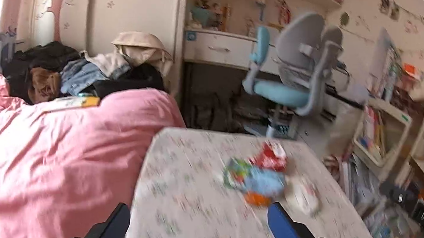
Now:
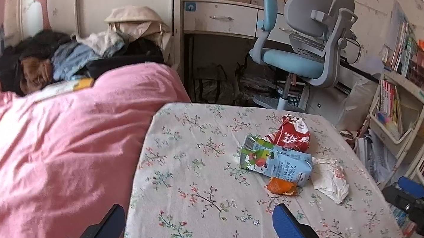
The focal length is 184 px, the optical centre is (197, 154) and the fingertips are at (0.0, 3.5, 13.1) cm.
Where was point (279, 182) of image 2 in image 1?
[255, 196]
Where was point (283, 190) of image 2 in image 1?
[258, 202]
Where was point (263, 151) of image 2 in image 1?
[243, 171]
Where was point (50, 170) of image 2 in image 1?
[67, 172]
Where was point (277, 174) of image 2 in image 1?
[254, 189]
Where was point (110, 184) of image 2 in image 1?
[117, 189]
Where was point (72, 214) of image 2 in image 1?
[85, 209]
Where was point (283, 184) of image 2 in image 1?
[258, 197]
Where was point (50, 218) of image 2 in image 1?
[66, 211]
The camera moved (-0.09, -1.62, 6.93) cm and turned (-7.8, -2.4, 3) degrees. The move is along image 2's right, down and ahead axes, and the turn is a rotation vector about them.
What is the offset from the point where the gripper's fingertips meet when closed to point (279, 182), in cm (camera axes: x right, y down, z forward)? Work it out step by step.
Match in image 1: (255, 196)
Lens distortion: too large to triangulate
Depth: about 25.8 cm
Right of the camera: about 12.5 cm
Down from the camera: about 4.3 cm
Offset = (right, down, depth) - fingertips = (12.5, 4.3, 25.8) - (0.0, 3.5, 13.1) = (12.5, 0.8, 12.7) cm
Would the fingertips close on that exact spot? no
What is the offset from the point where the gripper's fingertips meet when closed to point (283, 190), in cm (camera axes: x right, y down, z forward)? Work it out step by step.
Match in image 1: (258, 202)
Lens distortion: significant, but it mostly cancels in the depth
Without the rotation = (258, 202) rotated by (7.8, 2.4, -3) degrees = (267, 173)
Parallax in y = 173 - 190 = -17 px
Pixels from centre = 173 - 154 = 19 px
Depth = (focal length * move down - pixels from centre * move ahead) / parallax = (184 * (-1.62) - 19 * 6.93) / (-17) = (-298.08 - 131.67) / (-17) = -429.75 / (-17) = 25.3 cm
Right of the camera: about 13.0 cm
Down from the camera: about 5.4 cm
Offset = (right, down, depth) - fingertips = (13.0, 5.4, 25.3) - (0.0, 3.5, 13.1) = (13.0, 1.9, 12.2) cm
Would the fingertips close on that exact spot? no
